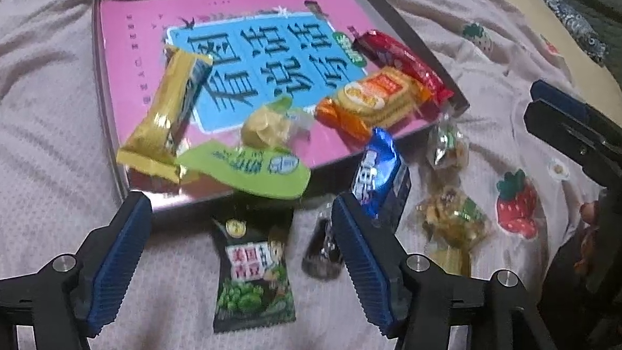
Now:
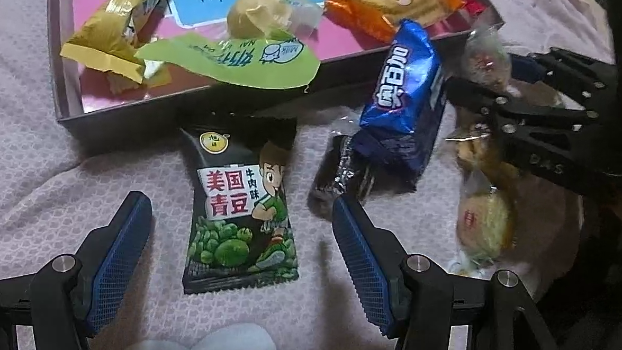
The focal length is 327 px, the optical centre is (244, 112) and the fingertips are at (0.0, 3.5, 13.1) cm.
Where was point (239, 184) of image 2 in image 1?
[254, 257]
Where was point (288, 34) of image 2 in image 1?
[287, 149]
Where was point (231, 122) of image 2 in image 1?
[247, 213]
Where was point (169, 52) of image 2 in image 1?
[198, 160]
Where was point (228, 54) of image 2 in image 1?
[243, 161]
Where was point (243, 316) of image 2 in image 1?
[257, 347]
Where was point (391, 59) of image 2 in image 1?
[364, 162]
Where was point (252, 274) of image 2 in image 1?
[263, 317]
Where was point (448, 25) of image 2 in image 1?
[420, 113]
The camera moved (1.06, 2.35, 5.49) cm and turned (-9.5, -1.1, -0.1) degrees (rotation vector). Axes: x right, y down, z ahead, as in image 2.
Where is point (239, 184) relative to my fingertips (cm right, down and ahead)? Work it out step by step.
Same point in image 1: (254, 257)
Lens distortion: small
Corrected for the turn = (254, 257) rotated by (9.5, 1.1, 0.1) degrees = (259, 196)
Shift in x = 259 - 239 = 20 px
Pixels from centre = 259 - 244 = 15 px
Depth = (focal length * move right - pixels from centre * move ahead) / shift = (327 * 1.06 - 15 * 5.49) / 20 = (346.62 - 82.35) / 20 = 264.27 / 20 = 13.2 cm
Right of the camera = (x - centre x) * depth / focal length = (239 - 244) * 13.2 / 327 = -0.2 cm
Down from the camera = (y - centre y) * depth / focal length = (184 - 112) * 13.2 / 327 = 2.9 cm
Offset = (right, down, depth) - fingertips = (-0.2, 2.9, 13.2) - (0.0, 3.5, 13.1) = (-0.2, -0.6, 0.1) cm
Between the fingers? yes
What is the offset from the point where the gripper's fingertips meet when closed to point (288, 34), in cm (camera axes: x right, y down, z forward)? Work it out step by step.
Same point in image 1: (287, 149)
Lens distortion: small
Corrected for the turn = (287, 149) rotated by (9.5, 1.1, 0.1) degrees = (293, 95)
Shift in y = 95 - 34 = 61 px
Pixels from centre = 95 - 112 = -17 px
Depth = (focal length * move down - pixels from centre * move ahead) / shift = (327 * 2.35 - (-17) * 5.49) / 61 = (768.45 - (-93.33)) / 61 = 861.78 / 61 = 14.1 cm
Right of the camera = (x - centre x) * depth / focal length = (288 - 244) * 14.1 / 327 = 1.9 cm
Down from the camera = (y - centre y) * depth / focal length = (34 - 112) * 14.1 / 327 = -3.4 cm
Offset = (right, down, depth) - fingertips = (1.9, -3.4, 14.1) - (0.0, 3.5, 13.1) = (1.9, -6.9, 1.0) cm
Between the fingers? no
